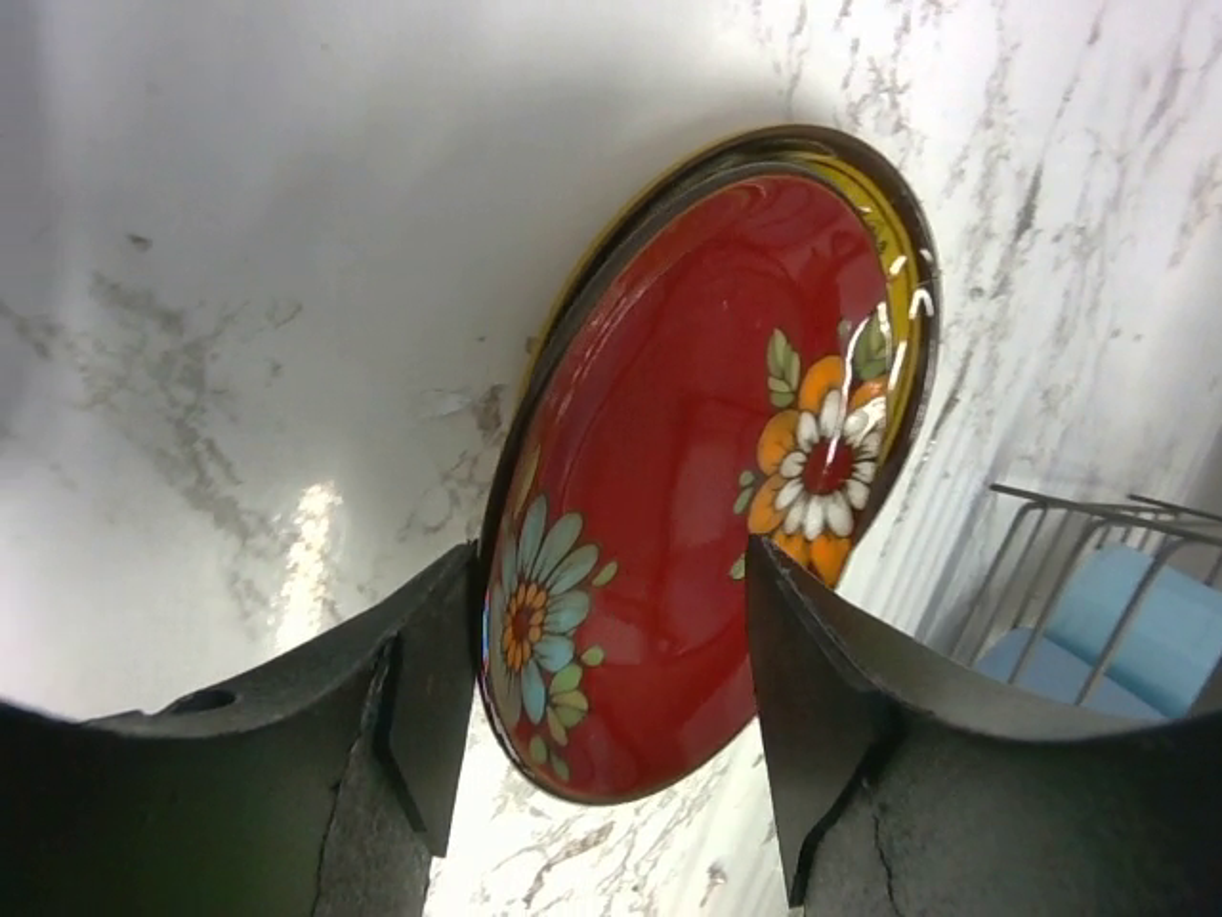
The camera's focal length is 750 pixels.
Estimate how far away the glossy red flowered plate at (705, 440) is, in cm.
18.3
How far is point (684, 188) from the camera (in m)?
0.17
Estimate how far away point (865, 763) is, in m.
0.07
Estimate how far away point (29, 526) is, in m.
0.13
